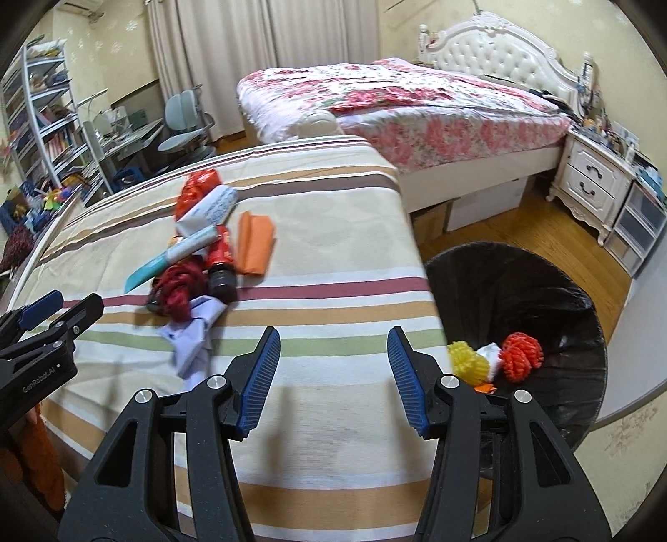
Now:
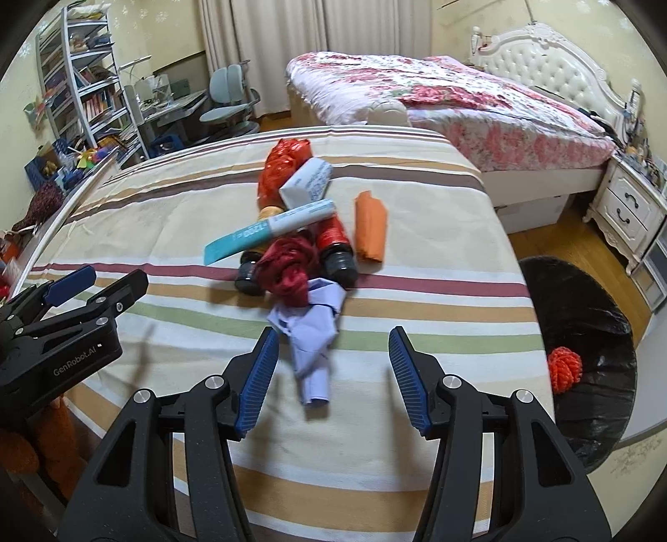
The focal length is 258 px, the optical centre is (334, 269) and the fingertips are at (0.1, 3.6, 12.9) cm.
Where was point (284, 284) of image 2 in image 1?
[168, 303]
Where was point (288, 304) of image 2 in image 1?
[175, 320]
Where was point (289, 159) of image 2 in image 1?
[194, 191]
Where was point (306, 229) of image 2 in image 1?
[198, 253]
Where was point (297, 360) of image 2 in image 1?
[177, 365]
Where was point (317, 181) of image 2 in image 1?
[217, 208]
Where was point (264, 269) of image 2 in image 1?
[160, 293]
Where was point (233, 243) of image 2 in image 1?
[143, 273]
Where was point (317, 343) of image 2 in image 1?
[188, 351]
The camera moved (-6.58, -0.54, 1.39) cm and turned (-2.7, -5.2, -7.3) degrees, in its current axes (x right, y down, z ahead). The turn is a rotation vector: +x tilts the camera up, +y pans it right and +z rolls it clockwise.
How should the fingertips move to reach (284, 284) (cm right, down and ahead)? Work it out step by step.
Same point in image 1: (168, 303)
Lens distortion: too large to triangulate
Estimated depth ≈ 13.2 cm
Right of the camera = (x − centre x) × depth / focal length = (284 − 334) × 13.2 / 258 = -2.6 cm
Down from the camera = (y − centre y) × depth / focal length = (284 − 269) × 13.2 / 258 = 0.8 cm
From the fingertips = (right, down, depth) − fingertips = (-2.6, 0.8, 13.2) − (0.1, 3.6, 12.9) = (-2.7, -2.8, 0.3) cm
Between the fingers? no
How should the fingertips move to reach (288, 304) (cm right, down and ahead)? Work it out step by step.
Same point in image 1: (175, 320)
Lens distortion: too large to triangulate
Estimated depth ≈ 13.5 cm
Right of the camera = (x − centre x) × depth / focal length = (288 − 334) × 13.5 / 258 = -2.4 cm
Down from the camera = (y − centre y) × depth / focal length = (304 − 269) × 13.5 / 258 = 1.8 cm
From the fingertips = (right, down, depth) − fingertips = (-2.4, 1.8, 13.5) − (0.1, 3.6, 12.9) = (-2.5, -1.8, 0.6) cm
Between the fingers? maybe
